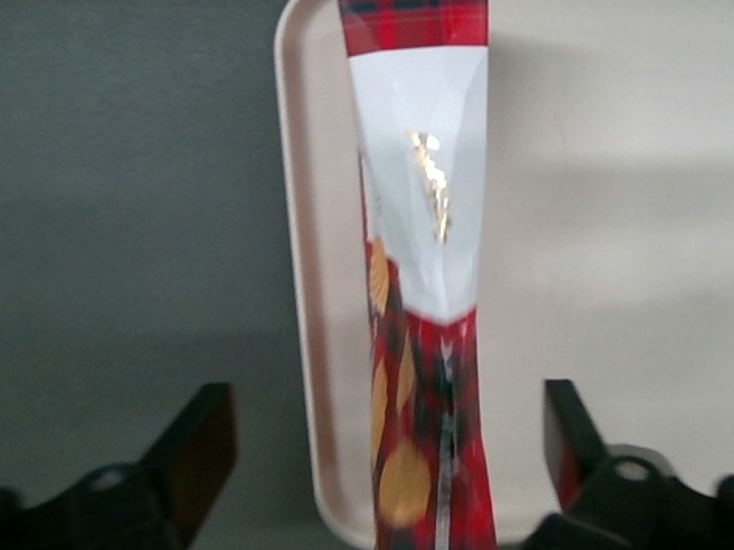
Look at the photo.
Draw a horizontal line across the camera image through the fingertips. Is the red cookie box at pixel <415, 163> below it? No.
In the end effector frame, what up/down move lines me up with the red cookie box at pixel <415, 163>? Up by 0.063 meters.
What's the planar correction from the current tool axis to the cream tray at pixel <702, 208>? Right by 0.137 meters, up by 0.030 meters.
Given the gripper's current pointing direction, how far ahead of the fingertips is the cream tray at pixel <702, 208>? 0.115 meters.
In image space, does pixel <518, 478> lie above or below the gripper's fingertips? Below.
